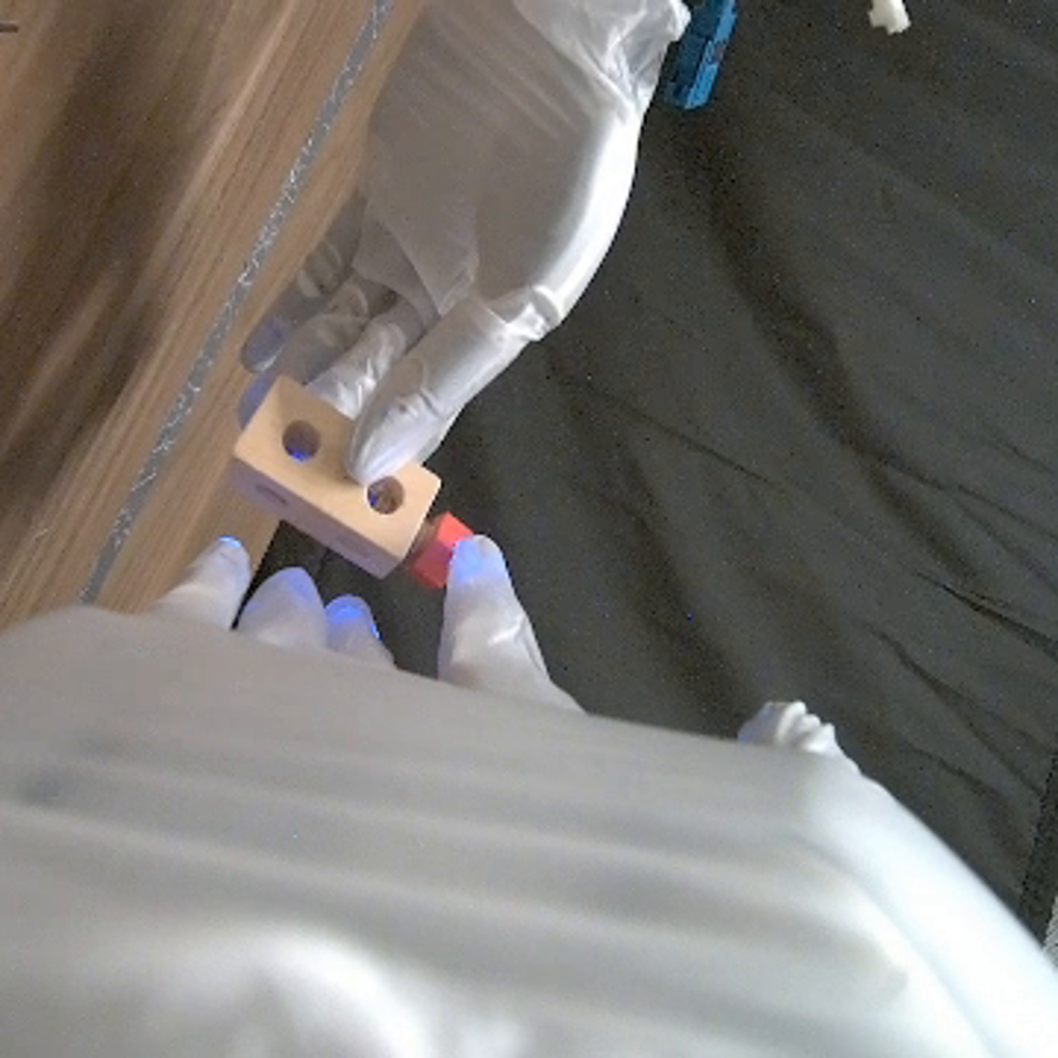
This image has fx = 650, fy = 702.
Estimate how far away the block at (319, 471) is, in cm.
19.9
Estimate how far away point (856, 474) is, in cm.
68.1
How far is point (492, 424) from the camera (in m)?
0.672
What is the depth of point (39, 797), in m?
0.061
